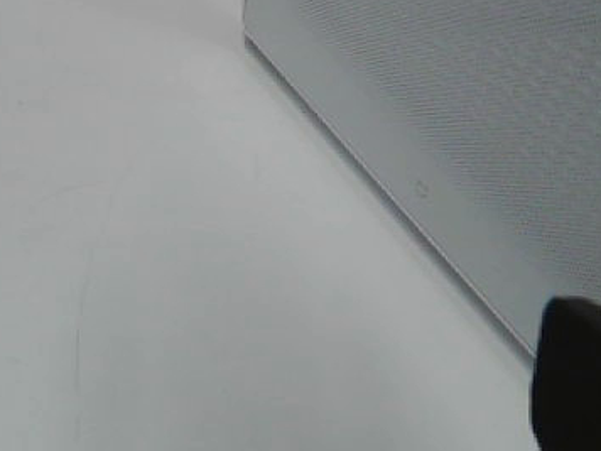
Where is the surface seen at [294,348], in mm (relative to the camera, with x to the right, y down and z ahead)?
(-3, 60, 407)

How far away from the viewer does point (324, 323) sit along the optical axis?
41.8 centimetres

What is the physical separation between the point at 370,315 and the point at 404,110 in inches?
4.08

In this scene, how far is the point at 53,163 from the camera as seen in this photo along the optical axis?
457 mm

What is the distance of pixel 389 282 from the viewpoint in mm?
438

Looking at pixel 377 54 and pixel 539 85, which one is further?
pixel 377 54

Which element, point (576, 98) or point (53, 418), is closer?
point (576, 98)

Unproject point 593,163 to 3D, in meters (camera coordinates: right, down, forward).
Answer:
(0.112, -0.024, 0.337)

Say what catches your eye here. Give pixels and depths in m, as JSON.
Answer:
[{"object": "white perforated panel", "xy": [522, 51], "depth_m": 0.345}]

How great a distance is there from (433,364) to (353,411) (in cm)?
4.8

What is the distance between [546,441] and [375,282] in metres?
0.310

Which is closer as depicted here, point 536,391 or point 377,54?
point 536,391

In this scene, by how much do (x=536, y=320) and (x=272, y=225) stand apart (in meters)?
0.139

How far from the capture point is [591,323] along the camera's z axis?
0.380 ft

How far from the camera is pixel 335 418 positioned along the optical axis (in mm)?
388

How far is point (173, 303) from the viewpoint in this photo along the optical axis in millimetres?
413

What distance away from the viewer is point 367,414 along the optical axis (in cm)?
39.2

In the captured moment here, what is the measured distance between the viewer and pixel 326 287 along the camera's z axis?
431 millimetres
